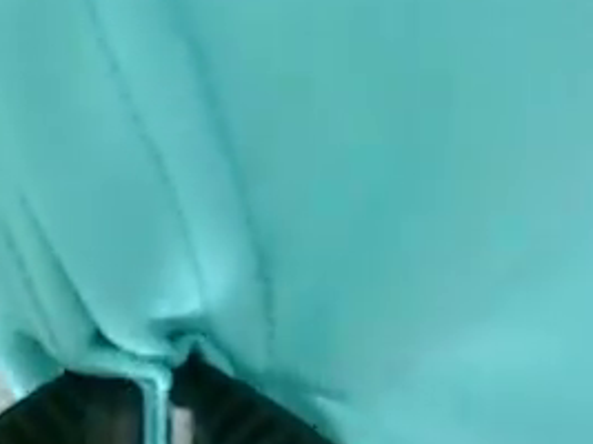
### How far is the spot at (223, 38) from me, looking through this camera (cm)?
10.6 cm

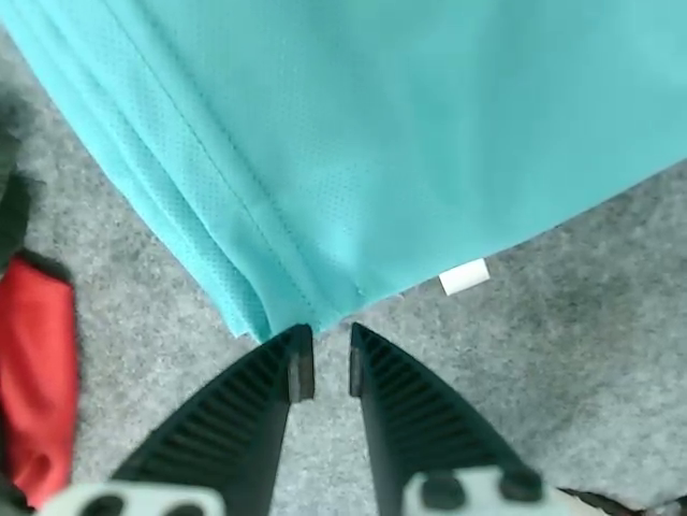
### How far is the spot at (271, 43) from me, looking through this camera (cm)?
11.4 cm

